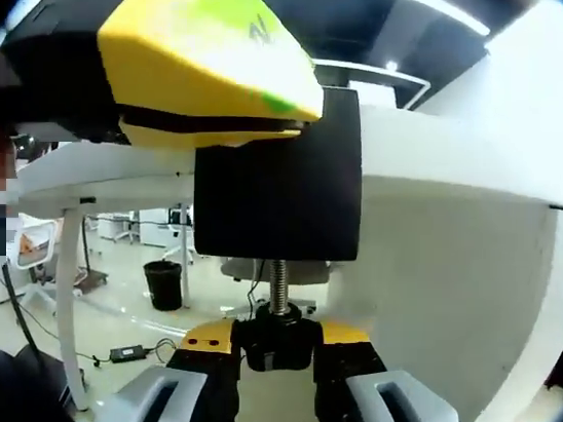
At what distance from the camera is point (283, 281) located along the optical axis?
87 mm

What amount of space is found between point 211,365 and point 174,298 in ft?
4.72

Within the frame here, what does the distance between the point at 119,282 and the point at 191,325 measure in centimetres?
96.8

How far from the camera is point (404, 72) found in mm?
2654

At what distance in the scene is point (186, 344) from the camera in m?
0.07

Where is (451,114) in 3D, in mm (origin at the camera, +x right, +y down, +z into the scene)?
(2627, -1506, 2328)

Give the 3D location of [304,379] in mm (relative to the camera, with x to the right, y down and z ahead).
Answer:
(100, 711, 709)

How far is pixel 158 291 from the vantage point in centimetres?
115.2

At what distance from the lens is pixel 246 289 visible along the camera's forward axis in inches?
66.08

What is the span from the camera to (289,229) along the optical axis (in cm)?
6.0

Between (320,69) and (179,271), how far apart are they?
3475mm

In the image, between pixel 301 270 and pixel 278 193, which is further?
pixel 301 270

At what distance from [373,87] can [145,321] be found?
4311 millimetres

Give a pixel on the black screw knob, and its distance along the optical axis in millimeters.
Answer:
[275, 345], 82 millimeters

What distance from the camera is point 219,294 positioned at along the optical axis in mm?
1534

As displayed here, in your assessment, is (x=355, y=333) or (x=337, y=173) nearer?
(x=337, y=173)

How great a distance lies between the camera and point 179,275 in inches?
49.59

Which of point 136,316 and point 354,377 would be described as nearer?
point 354,377
